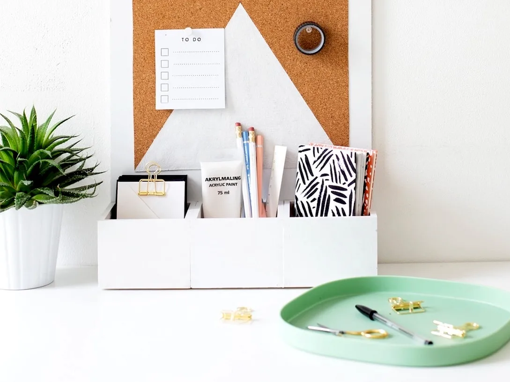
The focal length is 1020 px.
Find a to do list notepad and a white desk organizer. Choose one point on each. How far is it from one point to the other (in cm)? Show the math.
To do list notepad: pixel (189, 69), depth ≈ 128.4 cm
White desk organizer: pixel (232, 252), depth ≈ 119.9 cm
Difference in the image plane ≈ 22.2 cm
Depth difference = 128.4 - 119.9 = 8.5 cm
Total distance = √(difference in the image plane² + depth difference²) = √(22.2² + 8.5²) = 23.8 cm
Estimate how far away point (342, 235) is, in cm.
119.8
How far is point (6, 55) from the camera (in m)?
1.29
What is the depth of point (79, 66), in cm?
129.1
